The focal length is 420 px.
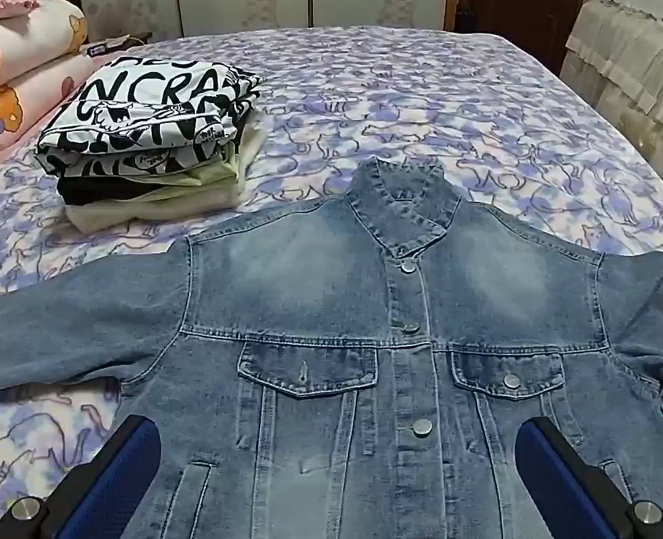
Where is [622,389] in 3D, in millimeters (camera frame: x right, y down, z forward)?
(304, 119, 352)

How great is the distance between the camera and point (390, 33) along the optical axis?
1338 millimetres

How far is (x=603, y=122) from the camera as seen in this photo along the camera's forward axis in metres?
0.799

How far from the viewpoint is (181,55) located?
1233mm

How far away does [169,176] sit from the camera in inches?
20.93

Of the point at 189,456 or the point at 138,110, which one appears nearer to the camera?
the point at 189,456

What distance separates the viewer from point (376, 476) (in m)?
0.306

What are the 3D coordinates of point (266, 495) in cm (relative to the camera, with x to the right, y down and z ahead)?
(-5.1, 17.6, 29.5)

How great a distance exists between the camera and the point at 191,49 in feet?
4.233

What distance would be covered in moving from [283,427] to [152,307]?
19.5 cm

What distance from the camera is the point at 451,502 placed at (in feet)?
0.940

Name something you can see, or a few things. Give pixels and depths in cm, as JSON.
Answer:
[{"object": "blue denim jacket", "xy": [405, 384], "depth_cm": 37.0}, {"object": "purple floral bed", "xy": [405, 96], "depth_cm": 86.5}]

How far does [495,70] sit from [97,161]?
1.025m

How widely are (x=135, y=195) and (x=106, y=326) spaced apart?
0.700ft

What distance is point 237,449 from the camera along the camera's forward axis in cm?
32.5

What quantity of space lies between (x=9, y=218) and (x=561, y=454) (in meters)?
0.820

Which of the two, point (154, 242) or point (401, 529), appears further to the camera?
point (154, 242)
